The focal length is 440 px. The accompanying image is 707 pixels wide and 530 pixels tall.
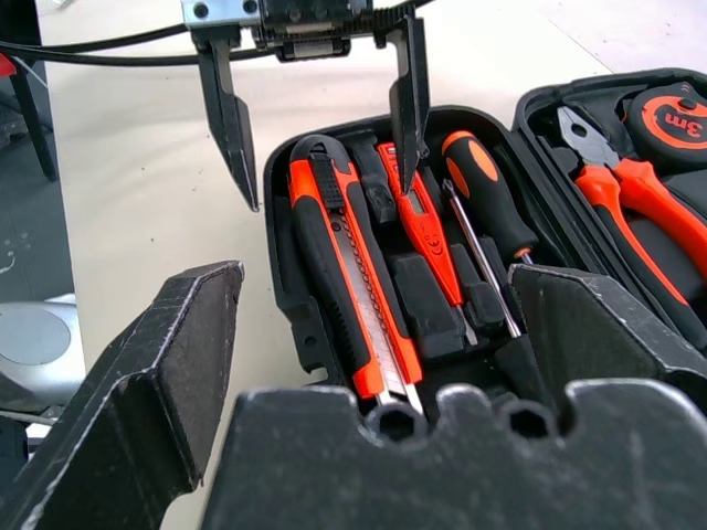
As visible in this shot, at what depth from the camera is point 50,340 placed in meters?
0.346

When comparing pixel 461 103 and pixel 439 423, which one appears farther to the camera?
pixel 461 103

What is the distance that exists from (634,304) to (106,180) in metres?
0.286

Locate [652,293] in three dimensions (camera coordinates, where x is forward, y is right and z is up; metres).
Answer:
(0.196, 0.136, -0.015)

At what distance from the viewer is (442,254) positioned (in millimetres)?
215

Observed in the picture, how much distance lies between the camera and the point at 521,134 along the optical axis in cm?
25.0

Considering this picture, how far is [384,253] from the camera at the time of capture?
226mm

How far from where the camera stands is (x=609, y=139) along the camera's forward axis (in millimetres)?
254

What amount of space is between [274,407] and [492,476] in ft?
0.079

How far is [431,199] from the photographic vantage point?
233mm

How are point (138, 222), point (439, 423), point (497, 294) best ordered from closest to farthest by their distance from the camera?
point (439, 423)
point (497, 294)
point (138, 222)

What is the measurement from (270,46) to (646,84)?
9.39 inches

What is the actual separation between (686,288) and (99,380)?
243mm

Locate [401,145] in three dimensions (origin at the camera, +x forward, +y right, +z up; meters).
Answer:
(0.207, 0.024, 0.054)

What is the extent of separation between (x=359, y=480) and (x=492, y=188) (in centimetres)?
21.2

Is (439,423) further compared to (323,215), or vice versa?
(323,215)

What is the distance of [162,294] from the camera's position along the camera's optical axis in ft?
0.240

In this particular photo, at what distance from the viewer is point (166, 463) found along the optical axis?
6.4 centimetres

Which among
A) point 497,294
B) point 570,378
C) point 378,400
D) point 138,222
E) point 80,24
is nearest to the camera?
point 570,378

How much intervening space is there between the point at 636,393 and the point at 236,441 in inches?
1.81

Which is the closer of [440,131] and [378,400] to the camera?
[378,400]

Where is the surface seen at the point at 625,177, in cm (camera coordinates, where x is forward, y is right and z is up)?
(23.2, 14.7, 4.4)

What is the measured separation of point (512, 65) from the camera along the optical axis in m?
0.333
